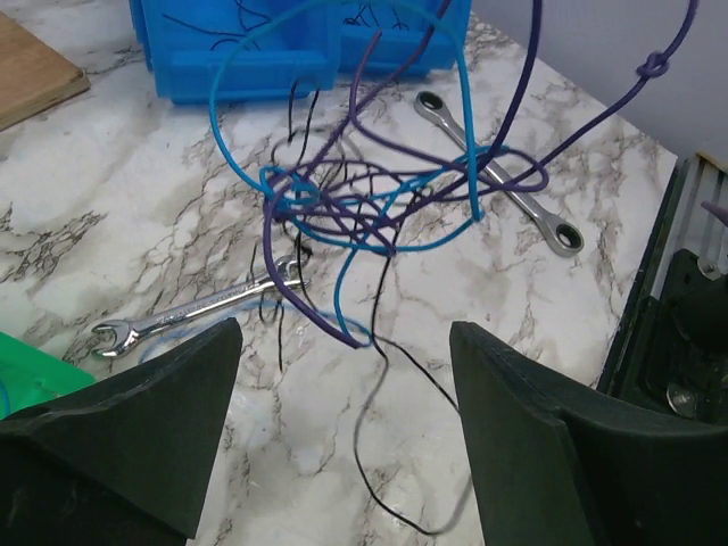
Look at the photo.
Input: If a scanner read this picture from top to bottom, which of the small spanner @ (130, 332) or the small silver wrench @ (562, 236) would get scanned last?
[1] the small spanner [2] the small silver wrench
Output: 1
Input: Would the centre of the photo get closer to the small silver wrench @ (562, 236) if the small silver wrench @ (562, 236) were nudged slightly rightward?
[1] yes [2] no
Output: 2
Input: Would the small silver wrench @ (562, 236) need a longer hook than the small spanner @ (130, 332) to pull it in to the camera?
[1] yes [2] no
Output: 1
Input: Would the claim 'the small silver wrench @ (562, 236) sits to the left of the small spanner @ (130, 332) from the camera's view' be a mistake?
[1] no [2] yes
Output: 2
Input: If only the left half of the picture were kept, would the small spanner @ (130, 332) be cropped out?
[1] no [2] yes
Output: 1
